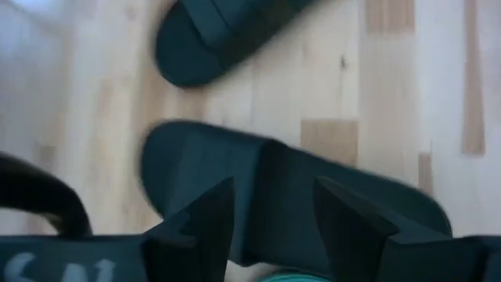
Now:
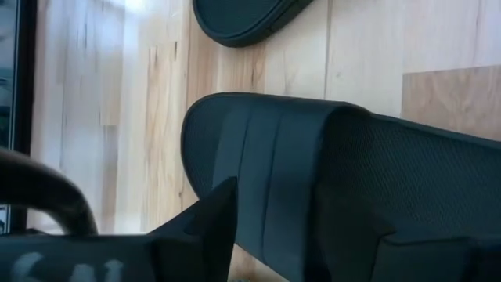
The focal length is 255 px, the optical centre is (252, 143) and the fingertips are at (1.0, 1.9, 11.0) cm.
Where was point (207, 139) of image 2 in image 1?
[165, 158]
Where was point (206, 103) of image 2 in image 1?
[164, 128]
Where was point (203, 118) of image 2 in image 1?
[162, 141]
